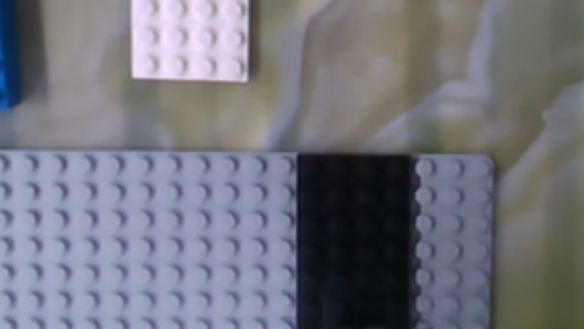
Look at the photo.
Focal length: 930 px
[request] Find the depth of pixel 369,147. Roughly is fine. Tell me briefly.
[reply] From where the picture was taken, pixel 369,147 is about 26 centimeters away.
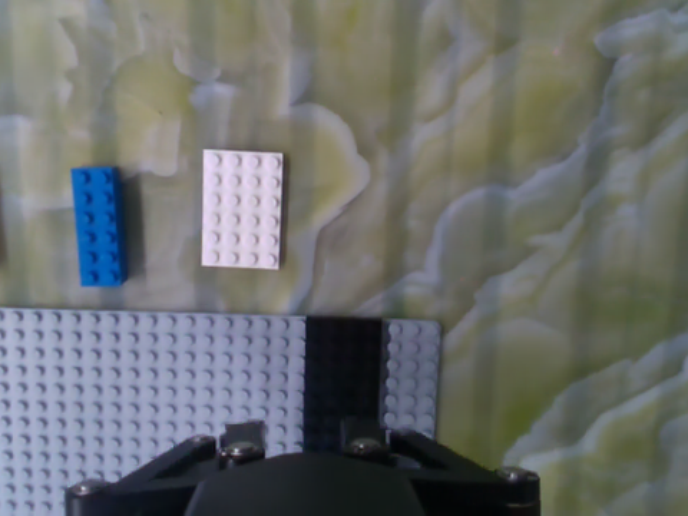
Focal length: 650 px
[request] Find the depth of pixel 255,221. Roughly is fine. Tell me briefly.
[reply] From where the picture was taken, pixel 255,221 is about 26 centimeters away.
